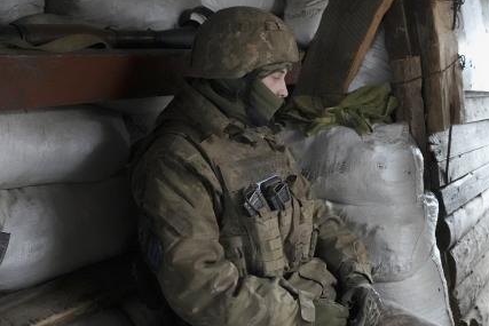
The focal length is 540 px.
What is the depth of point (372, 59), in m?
3.043
